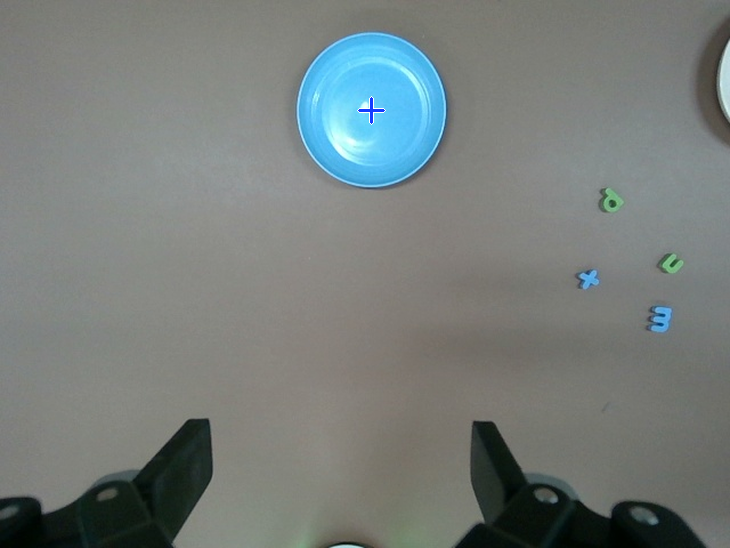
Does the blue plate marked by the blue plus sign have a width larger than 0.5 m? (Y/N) N
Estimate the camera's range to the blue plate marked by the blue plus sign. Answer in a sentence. It's about 0.605 m away.
